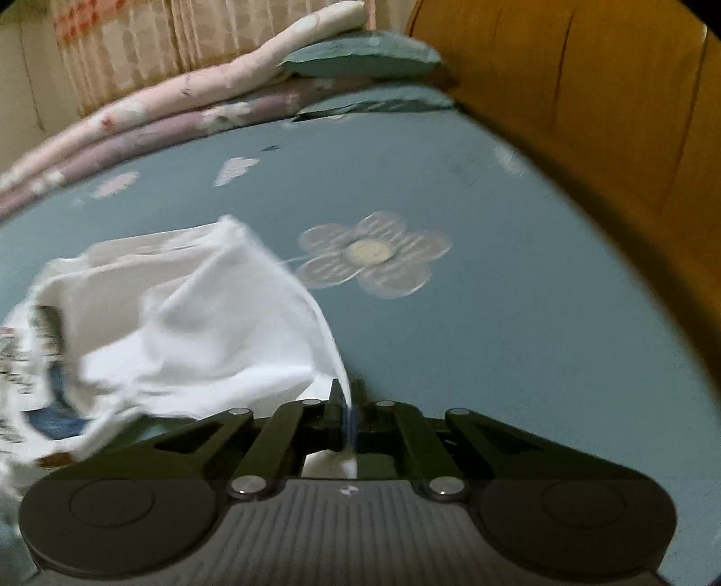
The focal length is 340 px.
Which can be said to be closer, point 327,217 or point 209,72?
point 327,217

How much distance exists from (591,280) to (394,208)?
259mm

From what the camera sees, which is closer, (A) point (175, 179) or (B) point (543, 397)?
(B) point (543, 397)

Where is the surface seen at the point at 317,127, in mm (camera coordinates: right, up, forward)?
(-82, 430, 712)

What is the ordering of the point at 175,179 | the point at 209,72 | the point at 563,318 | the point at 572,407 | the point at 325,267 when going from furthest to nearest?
1. the point at 209,72
2. the point at 175,179
3. the point at 325,267
4. the point at 563,318
5. the point at 572,407

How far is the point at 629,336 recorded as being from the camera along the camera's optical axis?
0.24 m

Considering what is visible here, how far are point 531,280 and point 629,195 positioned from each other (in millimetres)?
197

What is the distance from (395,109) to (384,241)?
0.62 meters

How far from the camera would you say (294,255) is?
1.190 feet

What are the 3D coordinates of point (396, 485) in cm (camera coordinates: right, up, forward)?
(0.8, -3.3, 5.7)

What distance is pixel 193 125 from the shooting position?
795 mm

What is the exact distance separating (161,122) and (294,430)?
1.08m

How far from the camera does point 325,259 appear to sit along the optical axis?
13.86 inches

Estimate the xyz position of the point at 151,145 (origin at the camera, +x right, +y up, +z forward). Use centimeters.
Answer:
(-61.4, 49.8, 80.2)

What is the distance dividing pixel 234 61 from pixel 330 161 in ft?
1.88

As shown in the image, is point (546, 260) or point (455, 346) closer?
point (455, 346)

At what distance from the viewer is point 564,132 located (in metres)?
0.40

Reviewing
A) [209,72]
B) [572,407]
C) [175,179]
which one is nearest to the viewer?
[572,407]

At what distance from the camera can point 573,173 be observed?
38.5 centimetres

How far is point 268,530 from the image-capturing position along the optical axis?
44mm

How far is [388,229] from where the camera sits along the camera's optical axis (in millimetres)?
383

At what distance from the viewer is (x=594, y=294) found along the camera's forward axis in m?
0.29

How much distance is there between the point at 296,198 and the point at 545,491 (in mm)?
466
